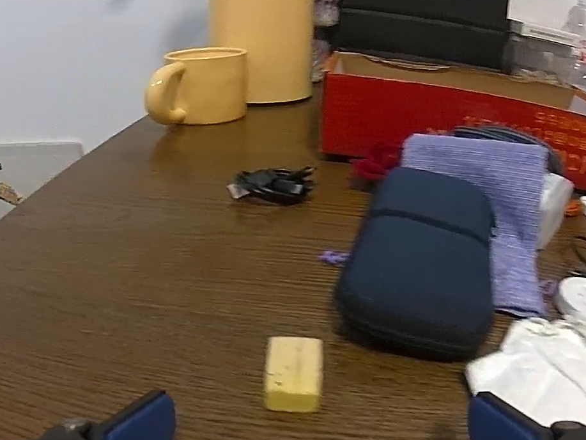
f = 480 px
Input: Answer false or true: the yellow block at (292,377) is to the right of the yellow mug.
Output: true
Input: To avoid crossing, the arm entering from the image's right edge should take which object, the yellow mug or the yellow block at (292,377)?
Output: the yellow block
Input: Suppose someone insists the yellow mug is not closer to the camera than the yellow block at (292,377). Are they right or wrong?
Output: right
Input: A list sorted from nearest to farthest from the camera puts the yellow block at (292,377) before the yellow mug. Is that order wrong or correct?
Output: correct
